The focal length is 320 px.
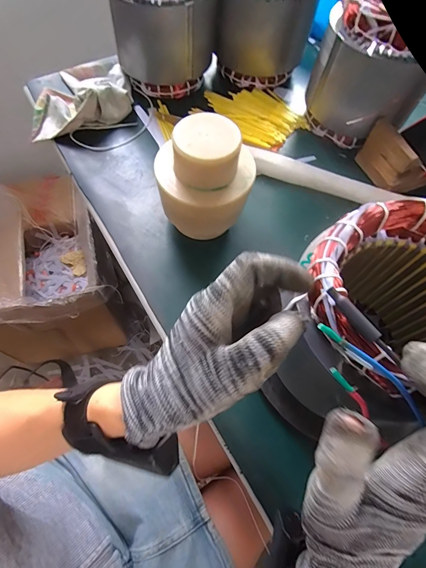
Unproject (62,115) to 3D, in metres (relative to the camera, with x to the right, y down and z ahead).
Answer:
(-0.227, -0.250, 0.476)

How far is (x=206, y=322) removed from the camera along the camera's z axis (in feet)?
0.608

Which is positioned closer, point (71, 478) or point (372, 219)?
point (372, 219)

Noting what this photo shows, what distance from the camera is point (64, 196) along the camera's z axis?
950 millimetres

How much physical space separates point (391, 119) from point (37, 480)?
0.646m

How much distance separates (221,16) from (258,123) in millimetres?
161

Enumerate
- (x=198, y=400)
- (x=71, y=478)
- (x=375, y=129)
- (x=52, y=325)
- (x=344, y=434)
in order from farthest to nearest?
(x=52, y=325)
(x=375, y=129)
(x=71, y=478)
(x=198, y=400)
(x=344, y=434)

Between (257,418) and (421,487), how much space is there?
18.7 centimetres

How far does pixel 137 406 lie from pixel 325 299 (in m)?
0.138

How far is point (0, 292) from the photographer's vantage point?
76.2cm

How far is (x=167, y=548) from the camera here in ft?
1.262

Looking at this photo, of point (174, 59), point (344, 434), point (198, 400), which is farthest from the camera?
point (174, 59)

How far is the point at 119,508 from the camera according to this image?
39.3 cm

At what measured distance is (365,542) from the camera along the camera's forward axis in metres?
0.158

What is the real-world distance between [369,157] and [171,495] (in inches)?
21.69

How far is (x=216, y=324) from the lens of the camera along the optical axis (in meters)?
0.186

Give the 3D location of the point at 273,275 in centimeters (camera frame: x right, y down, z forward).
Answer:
(3.5, -0.5, 19.3)

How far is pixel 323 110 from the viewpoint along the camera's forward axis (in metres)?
0.489

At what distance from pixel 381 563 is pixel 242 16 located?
631mm

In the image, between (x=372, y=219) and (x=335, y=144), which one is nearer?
(x=372, y=219)

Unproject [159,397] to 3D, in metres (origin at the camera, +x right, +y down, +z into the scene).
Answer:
(-0.033, 0.069, 0.190)

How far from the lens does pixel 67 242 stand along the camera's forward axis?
99.4cm

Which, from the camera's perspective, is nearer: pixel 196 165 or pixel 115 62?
pixel 196 165
